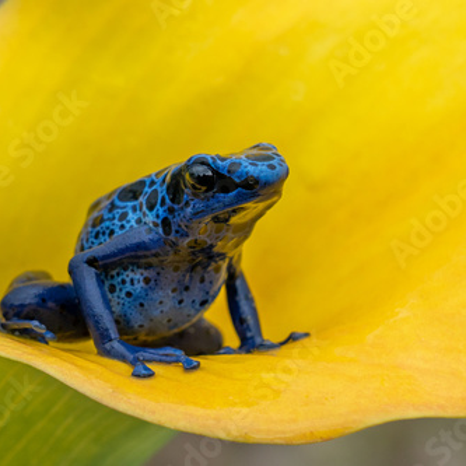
pixel x=336, y=258 camera range ... 133 millimetres
sensor-to-frog at x=157, y=266 distance ... 126 millimetres
est. distance the frog at x=157, y=266 to pixel x=336, y=258 ... 21 millimetres
pixel x=216, y=227 distance from viewpoint ... 120 millimetres
distance camera to pixel x=370, y=346 ... 110 millimetres
distance from camera to pixel x=291, y=246 ... 138 millimetres
